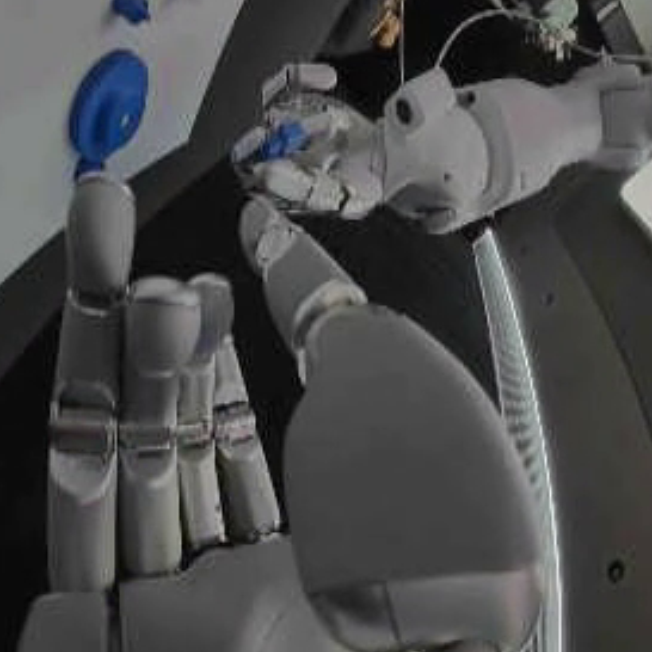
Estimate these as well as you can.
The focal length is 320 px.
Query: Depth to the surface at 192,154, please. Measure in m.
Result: 0.360
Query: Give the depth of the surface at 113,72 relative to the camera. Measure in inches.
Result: 5.2
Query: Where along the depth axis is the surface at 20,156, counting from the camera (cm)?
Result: 10.8
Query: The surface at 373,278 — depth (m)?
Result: 1.341
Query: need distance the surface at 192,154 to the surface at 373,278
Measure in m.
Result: 1.046
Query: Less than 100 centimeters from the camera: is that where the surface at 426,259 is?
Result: Nope.
